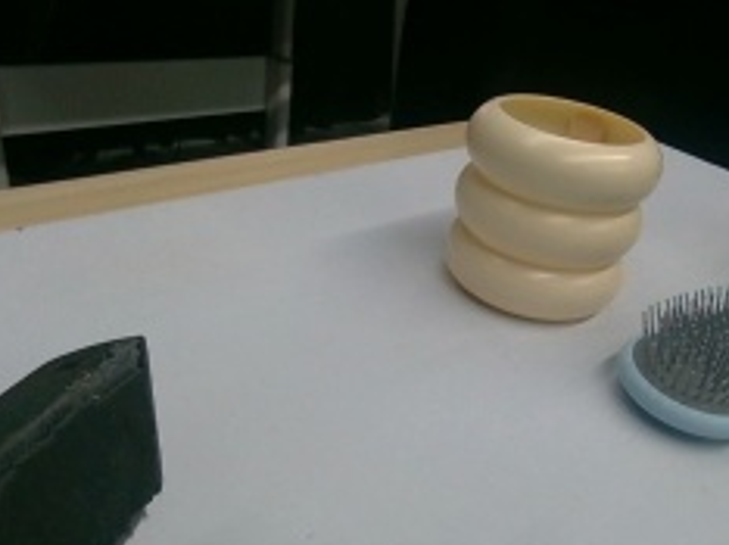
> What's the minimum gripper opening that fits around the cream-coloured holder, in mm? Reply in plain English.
A grasp on the cream-coloured holder requires a jaw opening of about 99 mm.
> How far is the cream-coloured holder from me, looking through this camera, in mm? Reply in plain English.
The estimated depth of the cream-coloured holder from the camera is 318 mm.
